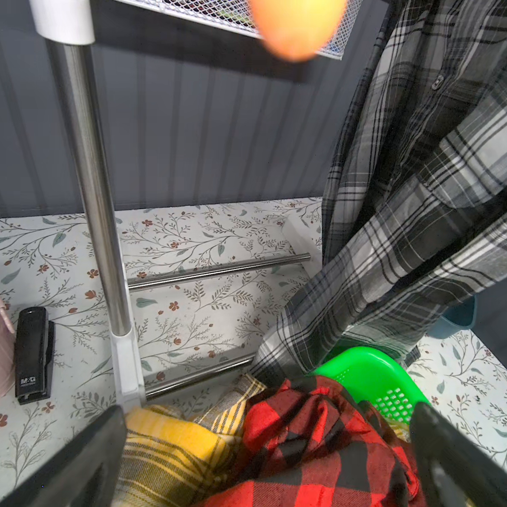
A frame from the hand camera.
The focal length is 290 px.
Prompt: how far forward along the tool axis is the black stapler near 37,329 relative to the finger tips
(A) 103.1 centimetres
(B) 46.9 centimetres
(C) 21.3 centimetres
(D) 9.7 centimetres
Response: C

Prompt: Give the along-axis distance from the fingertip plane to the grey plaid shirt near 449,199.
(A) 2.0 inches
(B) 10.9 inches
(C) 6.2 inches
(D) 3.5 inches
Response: C

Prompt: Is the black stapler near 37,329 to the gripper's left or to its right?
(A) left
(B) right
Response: A

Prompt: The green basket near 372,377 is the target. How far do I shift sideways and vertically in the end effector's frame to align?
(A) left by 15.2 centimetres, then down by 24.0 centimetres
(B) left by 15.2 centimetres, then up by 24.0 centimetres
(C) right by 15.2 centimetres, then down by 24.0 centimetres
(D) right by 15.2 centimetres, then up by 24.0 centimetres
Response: C

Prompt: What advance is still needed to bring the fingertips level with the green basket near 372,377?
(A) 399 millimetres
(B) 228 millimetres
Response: B

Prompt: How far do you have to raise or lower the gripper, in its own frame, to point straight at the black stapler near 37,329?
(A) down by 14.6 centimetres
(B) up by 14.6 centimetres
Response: A

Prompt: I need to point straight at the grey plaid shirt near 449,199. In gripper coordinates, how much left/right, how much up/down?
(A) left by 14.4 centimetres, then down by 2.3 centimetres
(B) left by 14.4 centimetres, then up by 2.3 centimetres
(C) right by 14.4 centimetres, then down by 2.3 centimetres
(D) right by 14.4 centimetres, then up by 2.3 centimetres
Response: D

